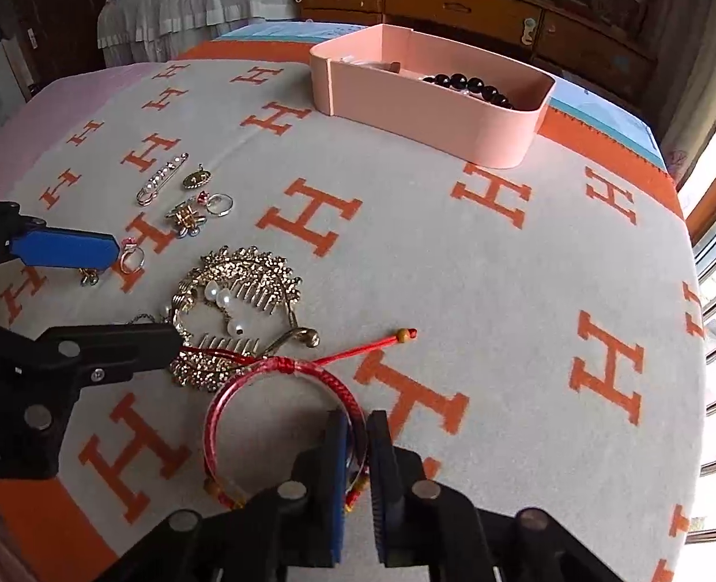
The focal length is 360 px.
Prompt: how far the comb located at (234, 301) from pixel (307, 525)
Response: ~11.2 cm

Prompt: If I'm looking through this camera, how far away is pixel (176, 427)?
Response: ~12.4 cm

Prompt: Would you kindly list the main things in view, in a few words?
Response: Grippers, bracelet, hair combs, rings, pins, container, beads, patterned cloth

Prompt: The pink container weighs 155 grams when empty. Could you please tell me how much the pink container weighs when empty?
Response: The pink container weighs 155 grams when empty.

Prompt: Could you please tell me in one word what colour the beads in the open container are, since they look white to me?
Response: Black

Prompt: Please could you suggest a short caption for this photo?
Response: Robot grippers sorting jewellery on a patterned cloth

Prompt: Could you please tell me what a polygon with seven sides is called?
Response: A heptagon

